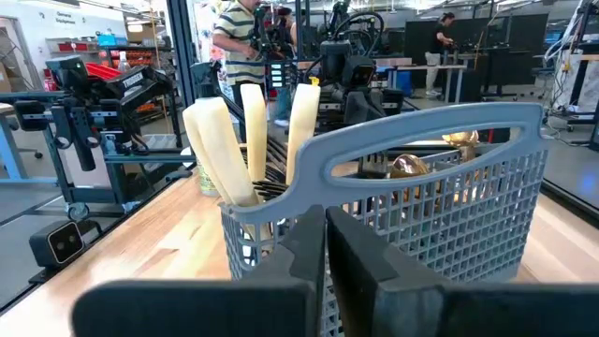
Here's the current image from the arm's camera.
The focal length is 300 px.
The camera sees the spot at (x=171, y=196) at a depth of 0.590 meters.
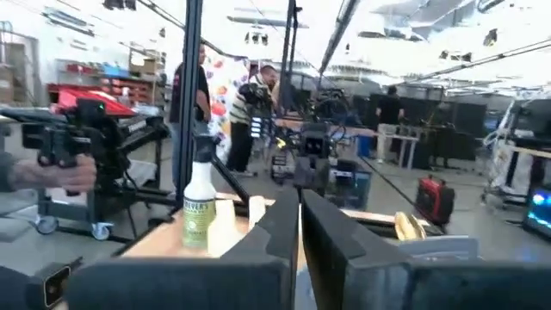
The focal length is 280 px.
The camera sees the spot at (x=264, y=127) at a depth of 2.444 meters.
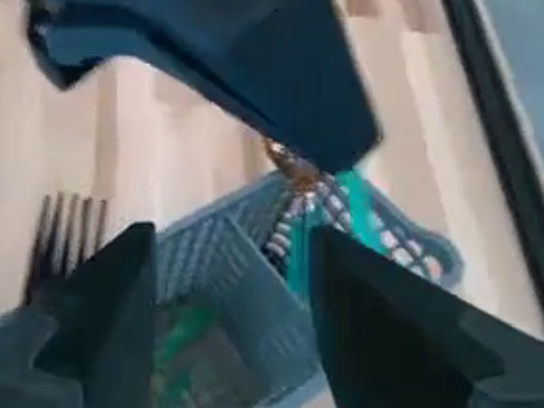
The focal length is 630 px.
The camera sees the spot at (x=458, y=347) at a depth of 0.070 meters.
